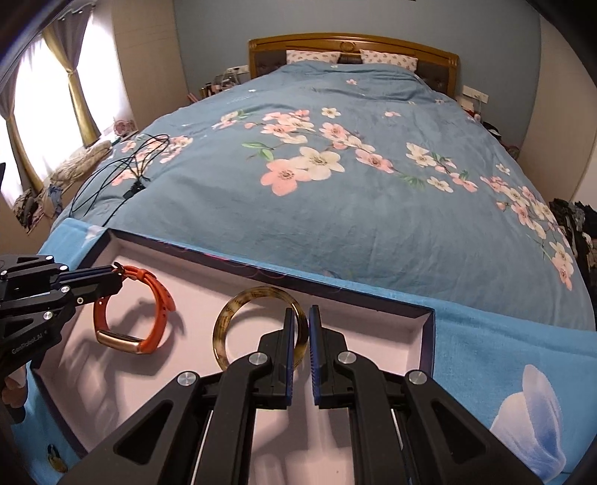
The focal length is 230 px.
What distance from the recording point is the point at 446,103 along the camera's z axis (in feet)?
3.058

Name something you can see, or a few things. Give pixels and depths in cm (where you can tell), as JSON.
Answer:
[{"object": "shallow open box", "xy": [425, 328], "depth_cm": 11.5}, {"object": "mottled amber bangle", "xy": [231, 310]}]

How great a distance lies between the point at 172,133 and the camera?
2.411 ft

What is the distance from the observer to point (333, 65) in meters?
1.221

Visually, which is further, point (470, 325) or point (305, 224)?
point (305, 224)

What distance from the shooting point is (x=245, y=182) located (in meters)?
0.348

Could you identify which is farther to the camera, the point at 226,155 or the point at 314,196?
the point at 226,155

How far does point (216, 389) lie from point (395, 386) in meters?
0.062

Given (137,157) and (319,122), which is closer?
(319,122)

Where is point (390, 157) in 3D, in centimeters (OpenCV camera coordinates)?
(20.7, -23.2, 46.3)

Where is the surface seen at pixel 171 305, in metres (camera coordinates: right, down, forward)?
(-0.088, 0.033, 0.138)

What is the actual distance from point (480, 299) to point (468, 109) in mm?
2028

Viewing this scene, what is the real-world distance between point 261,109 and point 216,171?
14.96 inches

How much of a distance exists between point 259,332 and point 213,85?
251.8cm

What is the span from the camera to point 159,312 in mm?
131

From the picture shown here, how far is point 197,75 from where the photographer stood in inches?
69.50

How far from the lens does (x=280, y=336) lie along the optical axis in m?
0.093

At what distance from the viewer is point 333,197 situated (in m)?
0.327
